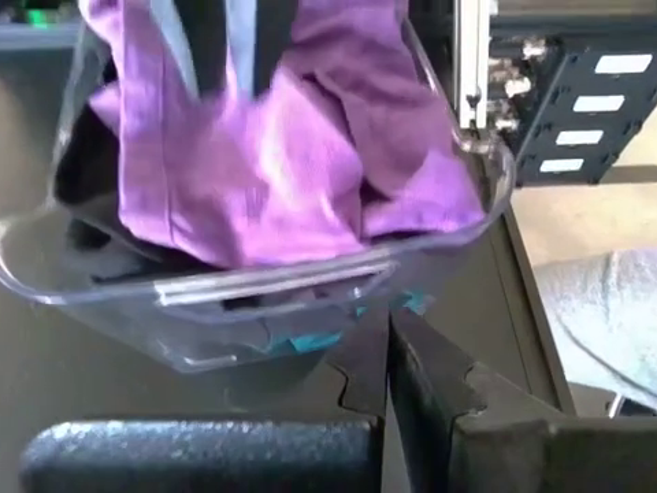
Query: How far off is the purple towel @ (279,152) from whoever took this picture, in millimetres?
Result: It's 140 millimetres away.
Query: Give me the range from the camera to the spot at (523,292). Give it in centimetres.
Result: About 23.7 centimetres from the camera.
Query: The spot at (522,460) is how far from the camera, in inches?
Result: Somewhere near 1.6 inches.
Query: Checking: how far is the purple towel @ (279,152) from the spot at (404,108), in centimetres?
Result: About 4.6 centimetres, straight-line.
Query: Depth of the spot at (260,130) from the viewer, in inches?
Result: About 5.6 inches from the camera.
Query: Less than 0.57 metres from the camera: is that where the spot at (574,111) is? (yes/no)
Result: Yes.
